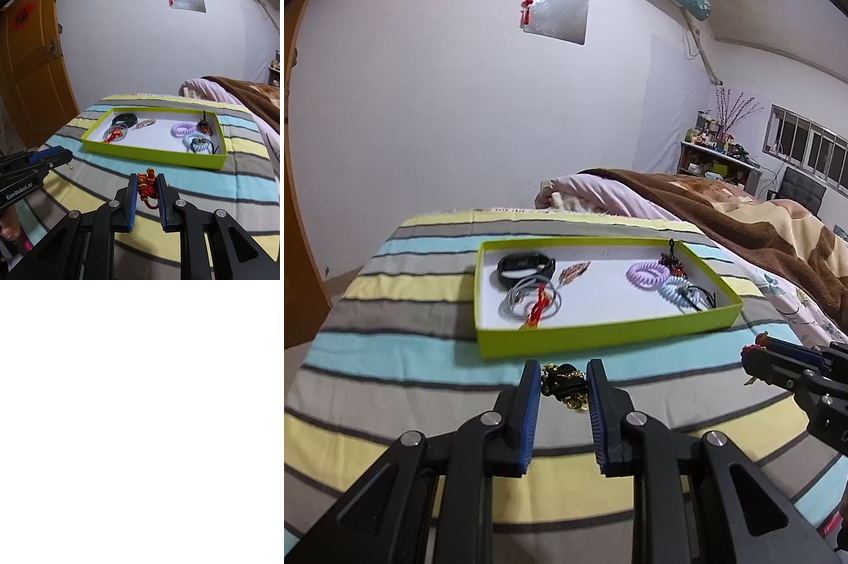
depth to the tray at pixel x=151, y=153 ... 21.4 cm.
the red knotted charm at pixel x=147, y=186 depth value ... 10.8 cm.
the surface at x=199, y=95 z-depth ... 60.4 cm.
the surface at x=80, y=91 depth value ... 125.9 cm.
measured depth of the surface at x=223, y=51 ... 104.0 cm.
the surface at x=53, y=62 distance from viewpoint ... 74.2 cm.
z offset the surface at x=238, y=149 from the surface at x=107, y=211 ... 14.4 cm.
